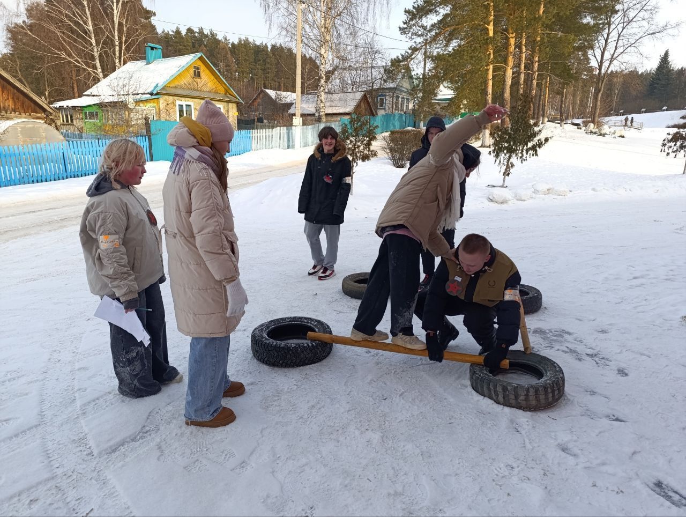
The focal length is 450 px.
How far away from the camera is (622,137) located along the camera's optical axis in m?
36.0

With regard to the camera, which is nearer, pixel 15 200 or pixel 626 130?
pixel 15 200

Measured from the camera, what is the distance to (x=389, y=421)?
2.70 m

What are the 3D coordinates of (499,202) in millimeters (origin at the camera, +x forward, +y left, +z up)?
(10664, -3729, 1337)

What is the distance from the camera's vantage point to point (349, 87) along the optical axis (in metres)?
51.3

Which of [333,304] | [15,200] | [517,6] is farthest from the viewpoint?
[517,6]

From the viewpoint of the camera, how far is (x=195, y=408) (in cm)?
257

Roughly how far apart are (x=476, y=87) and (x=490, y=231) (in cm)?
1594

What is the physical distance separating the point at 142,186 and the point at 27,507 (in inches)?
506

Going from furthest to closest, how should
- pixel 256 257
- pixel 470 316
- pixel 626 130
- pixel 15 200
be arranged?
pixel 626 130 → pixel 15 200 → pixel 256 257 → pixel 470 316

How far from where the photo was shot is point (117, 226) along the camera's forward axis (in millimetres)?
2541

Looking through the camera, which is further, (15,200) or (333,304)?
(15,200)

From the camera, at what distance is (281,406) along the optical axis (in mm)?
2877

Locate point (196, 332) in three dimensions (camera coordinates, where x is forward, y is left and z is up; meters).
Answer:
(2.41, 0.79, -0.40)

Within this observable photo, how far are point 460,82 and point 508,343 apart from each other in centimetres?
2176

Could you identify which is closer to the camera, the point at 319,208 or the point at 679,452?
the point at 679,452

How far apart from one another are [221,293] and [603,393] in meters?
2.58

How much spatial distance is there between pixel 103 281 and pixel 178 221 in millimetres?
739

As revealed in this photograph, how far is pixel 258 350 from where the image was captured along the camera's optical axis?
3.47m

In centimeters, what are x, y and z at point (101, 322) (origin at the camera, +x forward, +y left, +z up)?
(416, 225, -59)

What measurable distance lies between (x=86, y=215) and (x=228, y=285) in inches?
38.3

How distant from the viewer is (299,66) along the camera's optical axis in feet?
77.8

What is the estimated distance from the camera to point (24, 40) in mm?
33938
